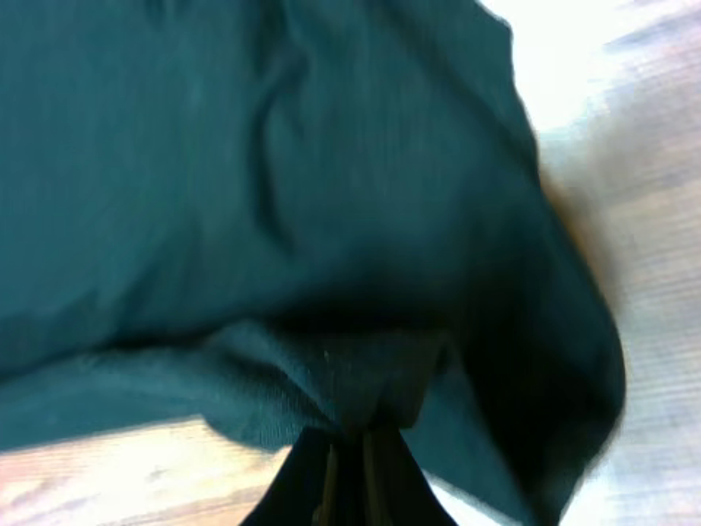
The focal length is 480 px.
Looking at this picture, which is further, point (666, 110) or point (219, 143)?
point (219, 143)

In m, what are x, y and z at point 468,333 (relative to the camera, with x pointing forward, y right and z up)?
(0.183, 0.045, -0.027)

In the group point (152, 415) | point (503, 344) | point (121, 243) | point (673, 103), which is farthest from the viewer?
point (152, 415)

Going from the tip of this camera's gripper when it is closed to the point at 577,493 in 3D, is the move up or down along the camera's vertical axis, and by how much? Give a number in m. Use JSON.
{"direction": "down", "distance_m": 0.059}

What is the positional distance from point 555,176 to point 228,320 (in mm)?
152

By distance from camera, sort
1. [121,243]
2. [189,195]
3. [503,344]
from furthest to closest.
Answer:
[121,243], [189,195], [503,344]

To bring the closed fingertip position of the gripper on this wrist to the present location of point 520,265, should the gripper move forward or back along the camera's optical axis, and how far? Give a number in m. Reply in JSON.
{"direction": "forward", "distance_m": 0.077}

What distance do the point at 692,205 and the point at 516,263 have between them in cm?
5.7

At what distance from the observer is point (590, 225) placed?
0.162 m

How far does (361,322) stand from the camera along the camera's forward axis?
7.77 inches

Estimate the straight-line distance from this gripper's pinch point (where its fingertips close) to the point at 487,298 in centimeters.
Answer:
10.1

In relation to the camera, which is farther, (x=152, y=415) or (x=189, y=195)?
(x=152, y=415)

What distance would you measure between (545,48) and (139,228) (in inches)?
7.24

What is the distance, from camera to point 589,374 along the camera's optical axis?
17.3 cm

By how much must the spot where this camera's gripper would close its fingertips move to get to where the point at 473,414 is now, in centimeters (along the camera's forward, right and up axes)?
(9.1, 4.9, -2.5)

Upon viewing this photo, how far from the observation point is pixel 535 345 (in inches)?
6.97

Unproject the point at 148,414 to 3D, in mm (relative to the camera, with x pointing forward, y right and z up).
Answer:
(258, -111, -83)

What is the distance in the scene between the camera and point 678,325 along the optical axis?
0.162m

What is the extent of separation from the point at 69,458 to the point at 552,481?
286 millimetres

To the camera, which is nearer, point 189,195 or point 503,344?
point 503,344

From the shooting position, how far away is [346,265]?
0.632ft

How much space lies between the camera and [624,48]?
5.68 inches

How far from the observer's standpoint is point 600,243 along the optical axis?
16.2cm

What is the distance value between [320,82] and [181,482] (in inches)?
9.12

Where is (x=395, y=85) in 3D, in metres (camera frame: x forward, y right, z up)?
(0.167, 0.016, 0.063)

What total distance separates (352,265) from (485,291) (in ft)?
0.173

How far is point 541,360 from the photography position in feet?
0.582
